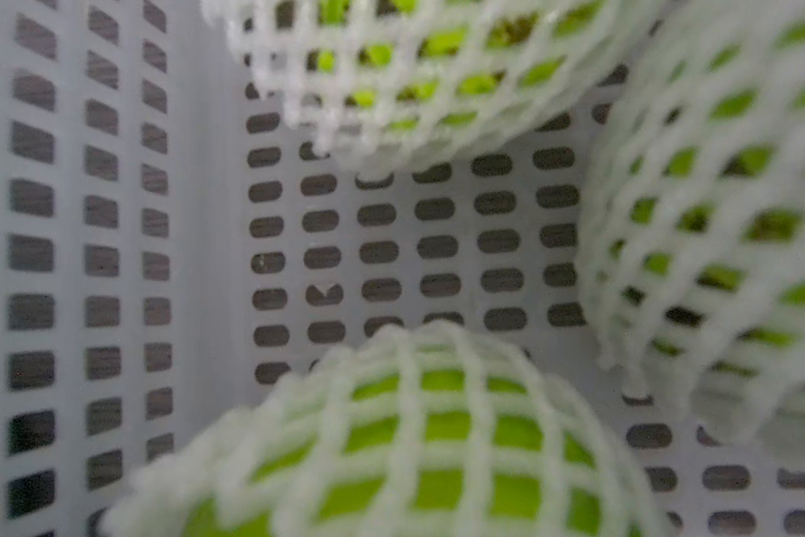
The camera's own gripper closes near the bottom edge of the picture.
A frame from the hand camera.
Checking alignment with the white basket near 294,256: does the arm go left or right?
Left for the white basket near 294,256.

Do the fingers need to come up or go down in the wrist cam's view to aim at the bumpy bright green custard apple near 433,1?
Up, toward the bumpy bright green custard apple near 433,1.

How far to go forward till I'm level with the white basket near 294,256?
The white basket near 294,256 is 1.9 in ahead.

Where is the white basket near 294,256 vertically relative to where my hand is pointing, in the wrist camera image?
Estimate: 1.5 in up.

